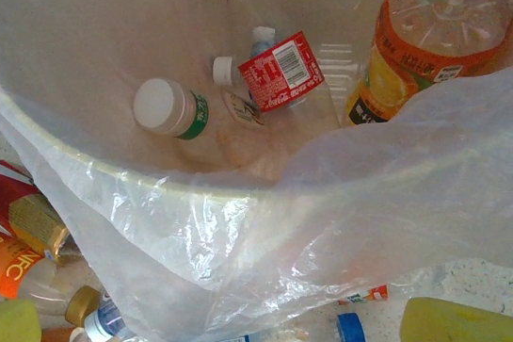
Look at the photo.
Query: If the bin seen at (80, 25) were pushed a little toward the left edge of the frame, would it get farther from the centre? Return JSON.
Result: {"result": "yes"}
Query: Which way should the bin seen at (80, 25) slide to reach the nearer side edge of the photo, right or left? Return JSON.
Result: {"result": "left"}
